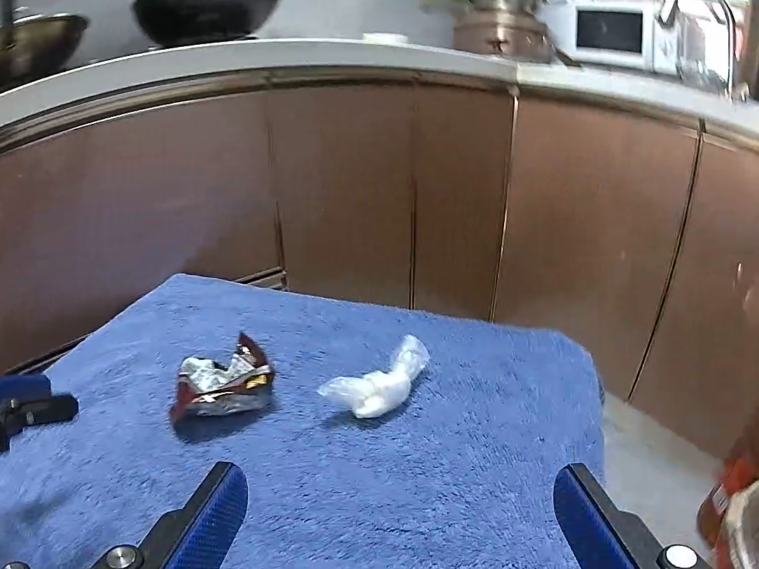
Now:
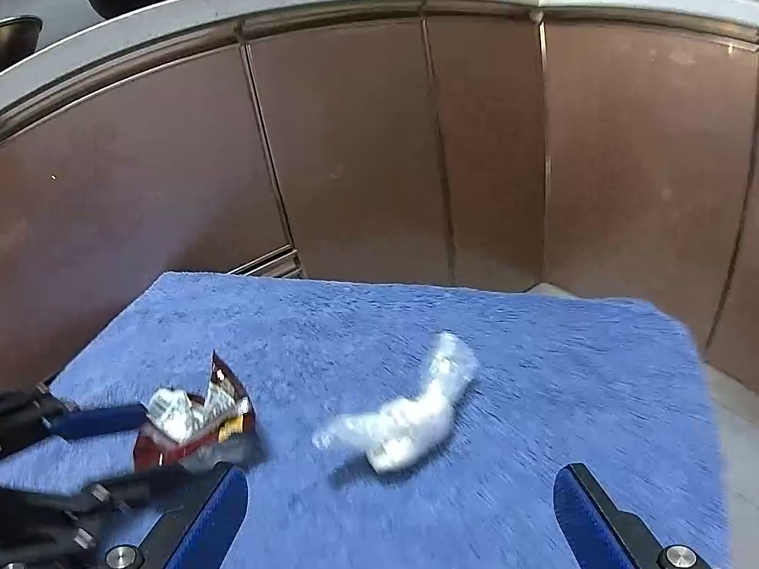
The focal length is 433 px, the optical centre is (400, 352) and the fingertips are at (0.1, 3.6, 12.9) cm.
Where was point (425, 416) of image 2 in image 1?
[393, 385]
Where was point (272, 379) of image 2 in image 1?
[278, 360]
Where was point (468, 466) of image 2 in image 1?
[421, 424]
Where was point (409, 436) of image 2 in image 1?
[382, 396]
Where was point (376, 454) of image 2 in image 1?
[358, 407]
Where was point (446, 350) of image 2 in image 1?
[409, 346]
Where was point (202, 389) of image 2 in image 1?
[224, 360]
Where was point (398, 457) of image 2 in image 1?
[373, 409]
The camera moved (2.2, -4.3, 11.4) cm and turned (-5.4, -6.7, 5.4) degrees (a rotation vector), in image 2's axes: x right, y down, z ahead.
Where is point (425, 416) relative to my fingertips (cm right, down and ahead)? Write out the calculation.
Match in image 1: (393, 385)
Lens distortion: small
Without the rotation = (393, 385) rotated by (5.4, 6.7, -5.4) degrees = (445, 342)
Shift in y = 342 - 416 = -74 px
Pixels from centre = 342 - 352 = -10 px
Depth = (focal length * move down - pixels from centre * move ahead) / shift = (433 * (-4.3) - (-10) * 11.4) / (-74) = (-1861.9 - (-114)) / (-74) = -1747.9 / (-74) = 23.6 cm
Right of the camera = (x - centre x) * depth / focal length = (425 - 400) * 23.6 / 433 = 1.4 cm
Down from the camera = (y - centre y) * depth / focal length = (416 - 352) * 23.6 / 433 = 3.5 cm
From the fingertips = (right, down, depth) - fingertips = (1.4, 3.5, 23.6) - (0.1, 3.6, 12.9) = (1.3, -0.1, 10.7) cm
If I closed now, would that point be between the fingertips? no
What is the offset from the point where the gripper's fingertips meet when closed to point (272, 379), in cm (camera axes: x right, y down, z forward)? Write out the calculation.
Match in image 1: (278, 360)
Lens distortion: small
Without the rotation = (278, 360) rotated by (5.4, 6.7, -5.4) degrees = (330, 328)
Shift in x = 330 - 272 = 58 px
Pixels from centre = 330 - 400 = -70 px
Depth = (focal length * move right - pixels from centre * move ahead) / shift = (433 * 2.2 - (-70) * 11.4) / 58 = (952.6 - (-798)) / 58 = 1750.6 / 58 = 30.2 cm
Right of the camera ~ -9.2 cm
Down from the camera ~ 2.0 cm
From the fingertips = (right, down, depth) - fingertips = (-9.2, 2.0, 30.2) - (0.1, 3.6, 12.9) = (-9.3, -1.6, 17.3) cm
If I closed now, would that point be between the fingertips? no
